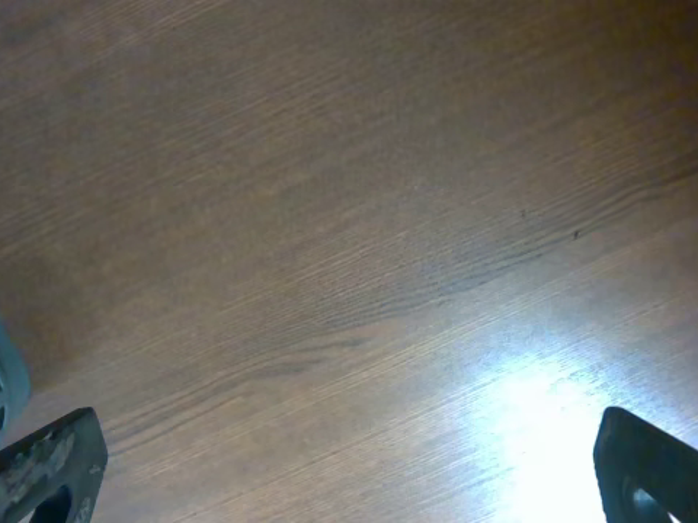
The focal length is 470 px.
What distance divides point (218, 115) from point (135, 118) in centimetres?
6.1

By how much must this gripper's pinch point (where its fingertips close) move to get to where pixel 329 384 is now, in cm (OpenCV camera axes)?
(-1.6, 6.3, 27.9)

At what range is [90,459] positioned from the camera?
0.09 meters

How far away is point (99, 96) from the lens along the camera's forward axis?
1.138ft

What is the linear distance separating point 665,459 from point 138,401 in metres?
0.37

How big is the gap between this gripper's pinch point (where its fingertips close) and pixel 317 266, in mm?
273

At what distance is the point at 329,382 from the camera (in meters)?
0.37

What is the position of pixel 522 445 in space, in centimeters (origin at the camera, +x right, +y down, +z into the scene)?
(14.4, 15.2, 38.6)

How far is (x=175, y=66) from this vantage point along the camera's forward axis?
1.140 ft

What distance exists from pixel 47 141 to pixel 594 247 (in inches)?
16.81

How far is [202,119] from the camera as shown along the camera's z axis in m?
0.35

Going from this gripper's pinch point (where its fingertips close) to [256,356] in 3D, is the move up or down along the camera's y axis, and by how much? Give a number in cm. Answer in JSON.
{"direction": "down", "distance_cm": 4.0}

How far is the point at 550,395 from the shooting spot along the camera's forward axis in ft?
1.26

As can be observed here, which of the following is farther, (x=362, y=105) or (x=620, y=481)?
(x=362, y=105)

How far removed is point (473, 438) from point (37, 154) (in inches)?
15.81

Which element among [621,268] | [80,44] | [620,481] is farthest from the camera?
[621,268]

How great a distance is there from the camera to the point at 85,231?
0.35m

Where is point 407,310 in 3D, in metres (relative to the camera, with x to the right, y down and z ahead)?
(0.046, 0.038, 0.371)

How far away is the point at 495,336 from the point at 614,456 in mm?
298

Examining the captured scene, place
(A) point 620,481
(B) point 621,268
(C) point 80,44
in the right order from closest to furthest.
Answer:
(A) point 620,481 < (C) point 80,44 < (B) point 621,268

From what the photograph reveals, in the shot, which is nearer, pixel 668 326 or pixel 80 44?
pixel 80 44

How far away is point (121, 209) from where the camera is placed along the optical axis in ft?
1.16

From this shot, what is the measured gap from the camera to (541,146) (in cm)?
36.5

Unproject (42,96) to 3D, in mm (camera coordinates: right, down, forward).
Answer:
(-224, -121, 345)

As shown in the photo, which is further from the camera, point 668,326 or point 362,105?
point 668,326

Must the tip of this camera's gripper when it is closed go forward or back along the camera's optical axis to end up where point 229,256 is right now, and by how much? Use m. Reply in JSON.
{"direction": "forward", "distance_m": 0.267}

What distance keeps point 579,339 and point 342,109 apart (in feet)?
0.86
